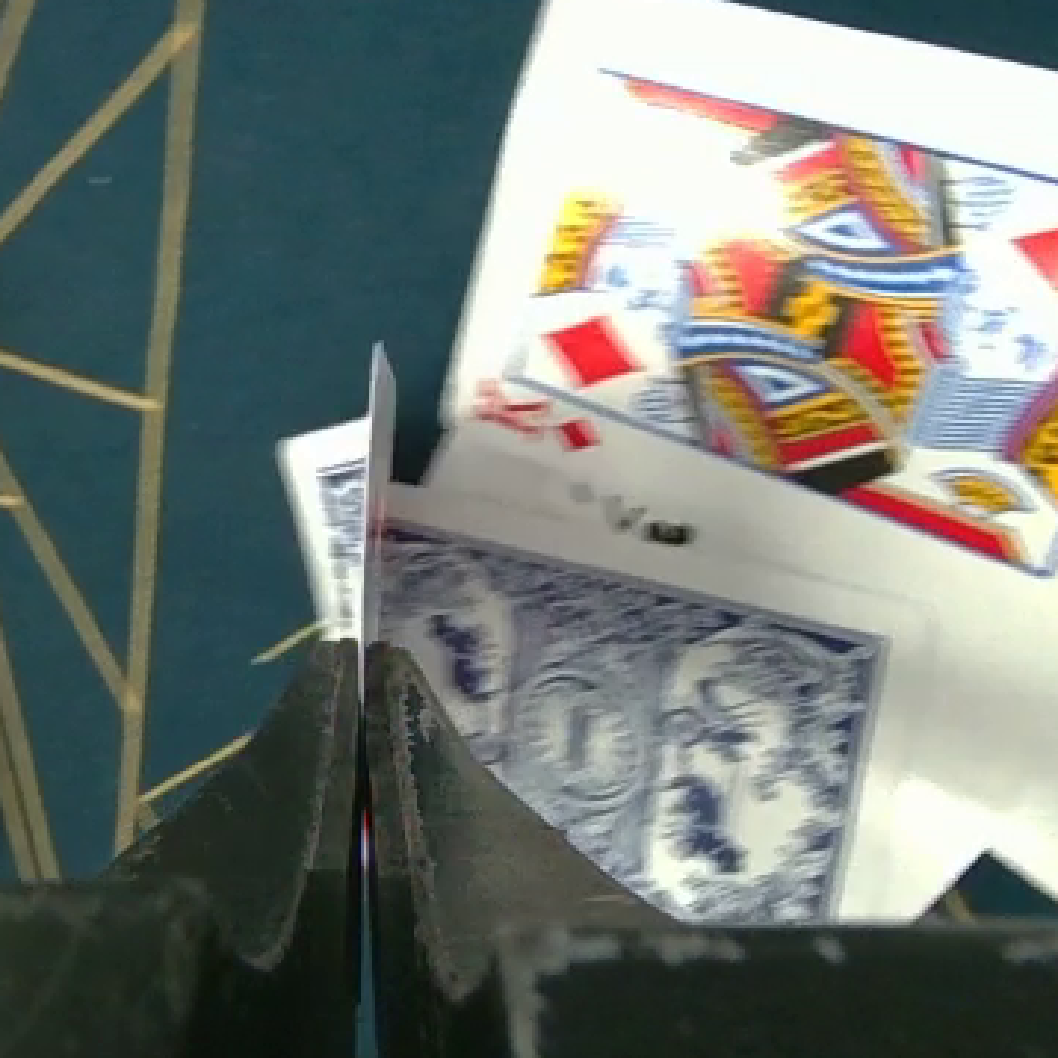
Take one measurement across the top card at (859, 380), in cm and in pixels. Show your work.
Actual size: about 6.2 cm
Endpoints: (812, 564), (945, 52)
Size in the image = sqrt((945 - 812)^2 + (564 - 52)^2) = 529 px
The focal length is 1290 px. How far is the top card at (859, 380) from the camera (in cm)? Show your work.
Depth = focal length * actual size / size in the image = 1290 * 6.2 / 529 = 15.1 cm
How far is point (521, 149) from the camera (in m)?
0.17
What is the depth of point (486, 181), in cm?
17.6
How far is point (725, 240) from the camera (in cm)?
16.0
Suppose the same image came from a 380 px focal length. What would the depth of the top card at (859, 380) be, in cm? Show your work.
Depth = focal length * actual size / size in the image = 380 * 6.2 / 529 = 4.5 cm
